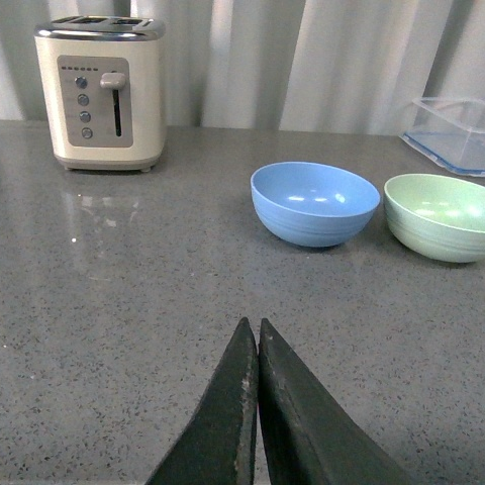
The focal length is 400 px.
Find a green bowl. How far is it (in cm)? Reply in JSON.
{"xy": [457, 236], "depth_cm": 37.0}
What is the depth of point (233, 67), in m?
0.714
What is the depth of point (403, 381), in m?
0.281
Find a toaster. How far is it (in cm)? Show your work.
Location: (102, 63)
Edges: (43, 93), (163, 93)
Apparent span = 163 − 43 = 120 px
Real span ≈ 14.6 cm
Depth = focal length × real span / apparent span = 400 × 14.6 / 120 = 48.7 cm
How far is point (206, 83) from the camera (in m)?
0.736
